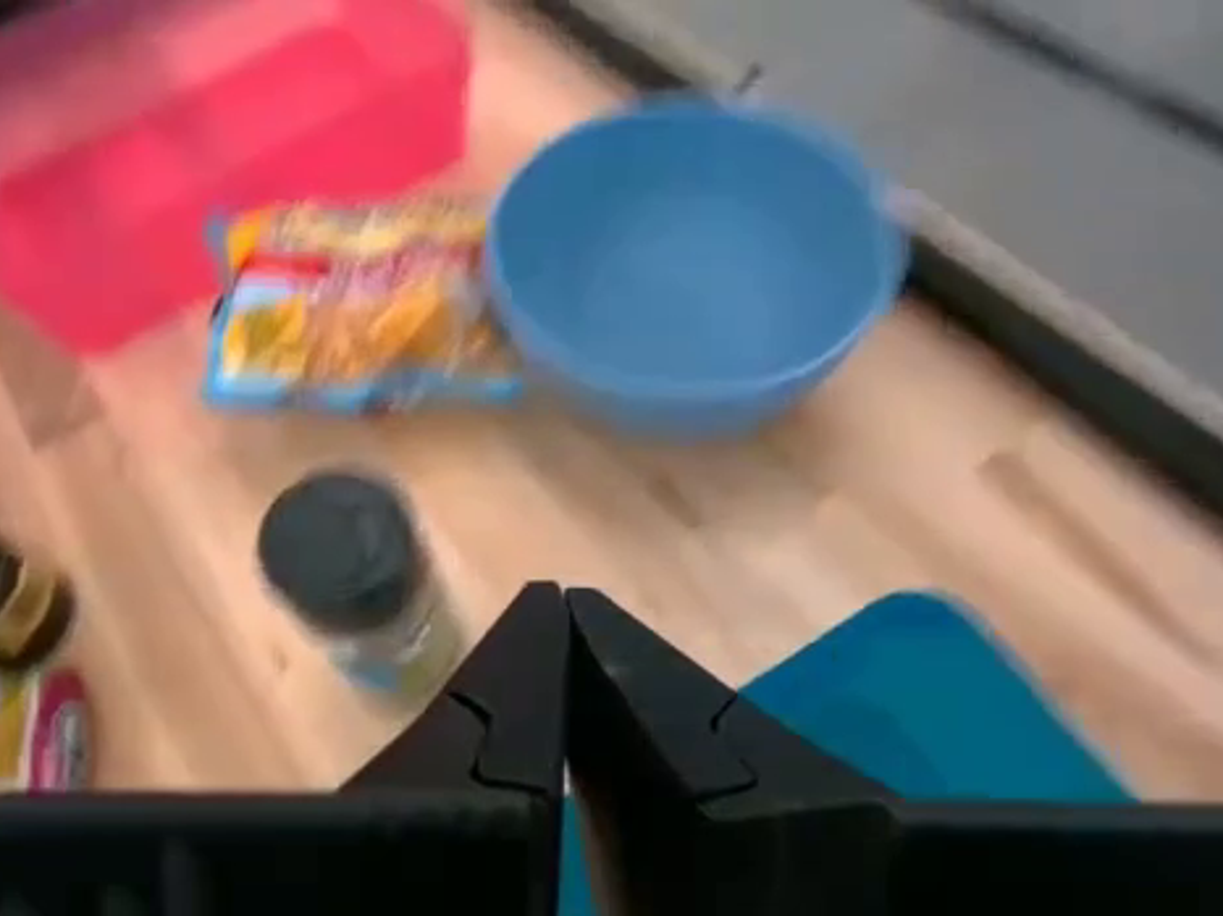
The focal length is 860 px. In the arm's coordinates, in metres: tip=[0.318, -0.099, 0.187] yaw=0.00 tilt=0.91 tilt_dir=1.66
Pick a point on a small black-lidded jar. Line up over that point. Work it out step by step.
Small black-lidded jar: at (345, 568)
Where the gripper would land: (594, 849)
Offset right in the image ≈ -0.061 m
Offset up in the image ≈ 0.057 m
Image right, in the arm's axes = (cos(yaw), sin(yaw)) = (cos(0.00), sin(0.00)) = (1.000, 0.000)
Image up, in the arm's axes = (-sin(yaw), cos(yaw)) = (0.000, 1.000)
Move = offset right · image right + offset up · image up = -0.061 · (1.000, 0.000) + 0.057 · (0.000, 1.000) = (-0.061, 0.057) m
Target = tip + move = (0.318, -0.099) + (-0.061, 0.057) = (0.257, -0.042) m
Distance to move = √((-0.061)² + 0.057²) = 0.083 m
Lined up already (within 0.02 m)? 0.083 ≥ 0.02, so no
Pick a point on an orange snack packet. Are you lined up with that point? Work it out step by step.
Orange snack packet: at (355, 300)
Where the gripper would land: (594, 849)
Offset right in the image ≈ -0.084 m
Offset up in the image ≈ 0.204 m
Image right, in the arm's axes = (cos(yaw), sin(yaw)) = (cos(0.00), sin(0.00)) = (1.000, 0.000)
Image up, in the arm's axes = (-sin(yaw), cos(yaw)) = (0.000, 1.000)
Move = offset right · image right + offset up · image up = -0.084 · (1.000, 0.000) + 0.204 · (0.000, 1.000) = (-0.084, 0.204) m
Target = tip + move = (0.318, -0.099) + (-0.084, 0.204) = (0.234, 0.105) m
Distance to move = √((-0.084)² + 0.204²) = 0.221 m
Lined up (within 0.02 m)? 0.221 ≥ 0.02, so no
